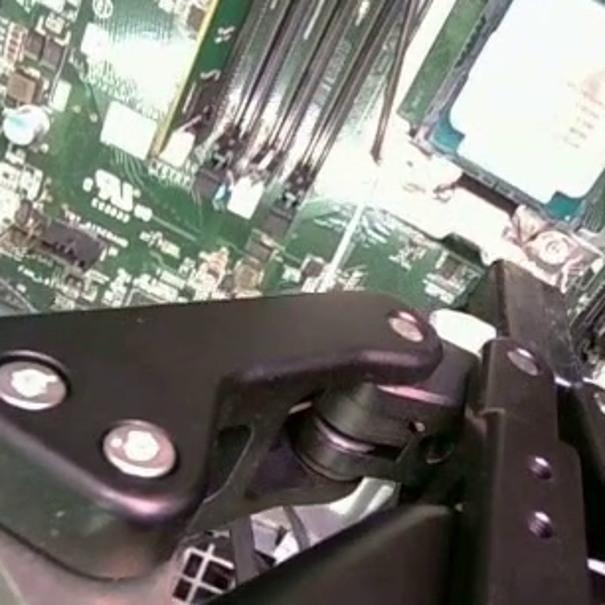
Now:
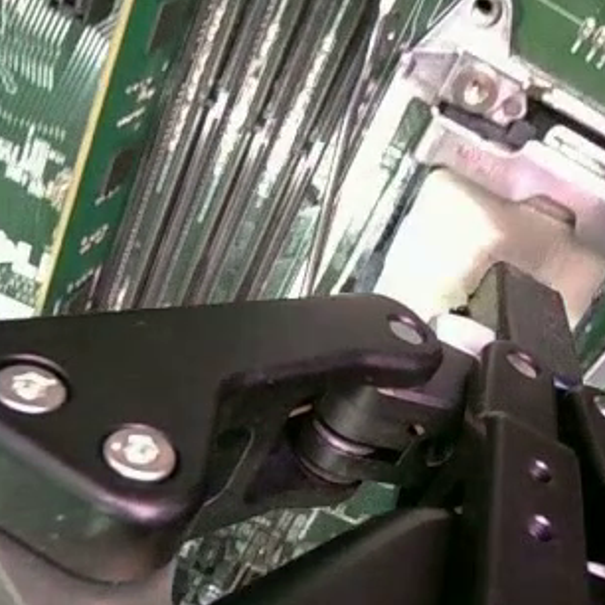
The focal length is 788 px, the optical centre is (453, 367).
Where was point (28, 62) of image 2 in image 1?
out of view
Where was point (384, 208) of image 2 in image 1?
[469, 22]
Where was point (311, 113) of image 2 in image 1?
out of view
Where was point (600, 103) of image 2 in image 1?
out of view
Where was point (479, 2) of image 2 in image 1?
out of view
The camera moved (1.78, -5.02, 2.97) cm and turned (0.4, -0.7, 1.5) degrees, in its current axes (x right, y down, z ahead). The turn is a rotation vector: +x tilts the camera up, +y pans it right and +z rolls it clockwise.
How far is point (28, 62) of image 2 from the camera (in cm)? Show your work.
Same point in image 1: out of view, so can't triangulate
Depth ~ 15.5 cm
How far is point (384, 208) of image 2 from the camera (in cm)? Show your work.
Same point in image 1: (469, 22)
Lens distortion: small
Without the rotation = (469, 22) rotated by (-0.4, 0.7, -1.5) degrees = (470, 28)
Disparity in y = 28 - 208 = -180 px
Pixels from centre = 28 - 367 = -339 px
Depth = (focal length * move down - pixels from centre * move ahead) / disparity = (788 * (-5.02) - (-339) * 2.97) / (-180) = (-3955.76 - (-1006.83)) / (-180) = -2948.93 / (-180) = 16.4 cm
